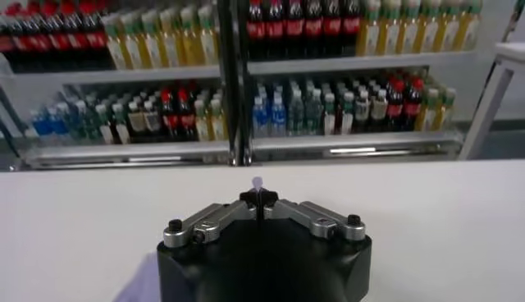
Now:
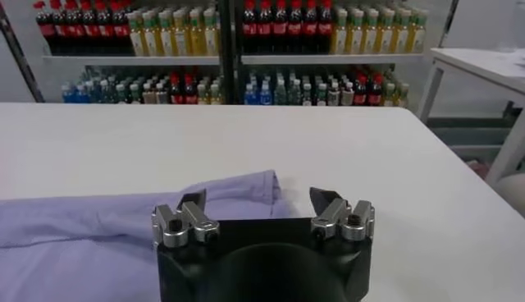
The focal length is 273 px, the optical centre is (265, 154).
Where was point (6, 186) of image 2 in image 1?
out of view
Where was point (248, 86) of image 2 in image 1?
[256, 100]
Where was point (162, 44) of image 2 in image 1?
[147, 54]
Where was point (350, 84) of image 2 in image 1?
[383, 93]
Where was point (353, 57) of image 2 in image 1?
[388, 59]
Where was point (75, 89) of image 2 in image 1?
[47, 114]
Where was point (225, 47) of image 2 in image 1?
[227, 53]
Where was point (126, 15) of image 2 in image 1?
[101, 19]
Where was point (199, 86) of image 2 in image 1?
[197, 103]
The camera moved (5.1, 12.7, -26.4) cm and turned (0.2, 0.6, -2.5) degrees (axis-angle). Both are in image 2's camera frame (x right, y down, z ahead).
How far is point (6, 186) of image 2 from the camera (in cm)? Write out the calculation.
Match in image 1: out of view, so can't triangulate
Depth by eye ≈ 38.2 cm
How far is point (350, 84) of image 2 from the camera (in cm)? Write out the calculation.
Match in image 1: (383, 93)
Lens distortion: small
Corrected for the turn = (383, 93) rotated by (-0.2, -0.6, 2.5) degrees = (382, 99)
Parallax in x = 382 - 350 = 32 px
Pixels from centre = 382 - 265 = 117 px
Depth = (focal length * move right - pixels from centre * move ahead) / parallax = (273 * 5.1 - 117 * (-26.4)) / 32 = (1392.3 - (-3088.8)) / 32 = 4481.1 / 32 = 140.0 cm
